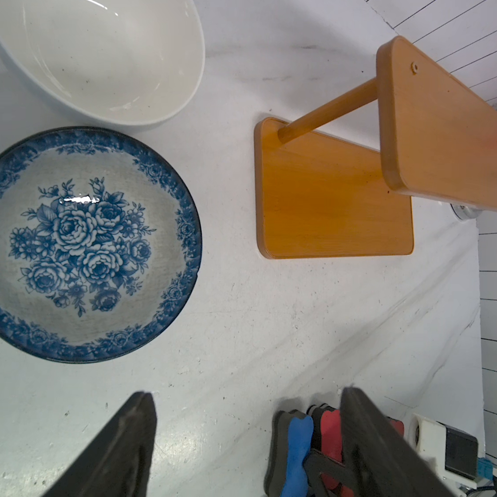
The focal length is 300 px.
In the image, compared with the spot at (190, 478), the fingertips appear higher.
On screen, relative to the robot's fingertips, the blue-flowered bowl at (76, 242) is higher.
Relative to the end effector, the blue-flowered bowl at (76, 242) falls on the left.
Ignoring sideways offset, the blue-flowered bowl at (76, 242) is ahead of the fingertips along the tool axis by 11 centimeters.
